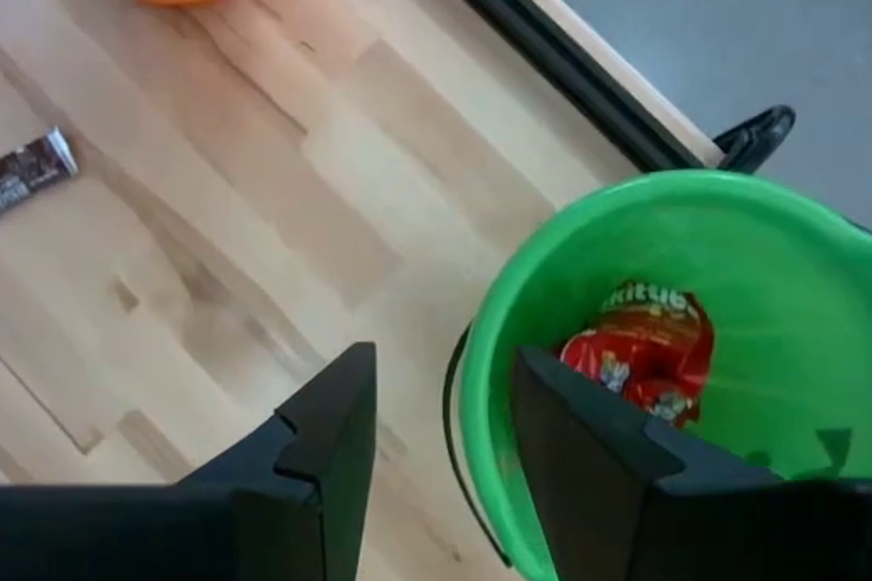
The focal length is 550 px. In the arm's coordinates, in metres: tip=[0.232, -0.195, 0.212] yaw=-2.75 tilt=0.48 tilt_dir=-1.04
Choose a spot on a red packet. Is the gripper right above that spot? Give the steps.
Red packet: at (645, 344)
Where the gripper would land: (448, 355)
Offset right in the image ~ 0.092 m
Offset up in the image ~ 0.006 m
Image right, in the arm's axes = (cos(yaw), sin(yaw)) = (cos(-2.75), sin(-2.75)) = (-0.924, -0.382)
Image up, in the arm's axes = (-sin(yaw), cos(yaw)) = (0.382, -0.924)
Move = offset right * image right + offset up * image up = 0.092 * (-0.924, -0.382) + 0.006 * (0.382, -0.924) = (-0.083, -0.041) m
Target = tip + move = (0.232, -0.195) + (-0.083, -0.041) = (0.149, -0.236) m
Length of the move = sqrt((-0.083)**2 + (-0.041)**2) = 0.093 m
Lined up (within 0.02 m)? 0.093 >= 0.02, so no
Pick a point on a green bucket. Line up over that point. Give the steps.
Green bucket: at (786, 335)
Where the gripper would land: (448, 355)
Offset right in the image ~ 0.148 m
Offset up in the image ~ 0.010 m
Image right, in the arm's axes = (cos(yaw), sin(yaw)) = (cos(-2.75), sin(-2.75)) = (-0.924, -0.382)
Image up, in the arm's axes = (-sin(yaw), cos(yaw)) = (0.382, -0.924)
Move = offset right * image right + offset up * image up = 0.148 * (-0.924, -0.382) + 0.010 * (0.382, -0.924) = (-0.133, -0.066) m
Target = tip + move = (0.232, -0.195) + (-0.133, -0.066) = (0.099, -0.261) m
Length of the move = sqrt((-0.133)**2 + (-0.066)**2) = 0.148 m
Lined up before the move (within 0.02 m)? 0.148 >= 0.02, so no
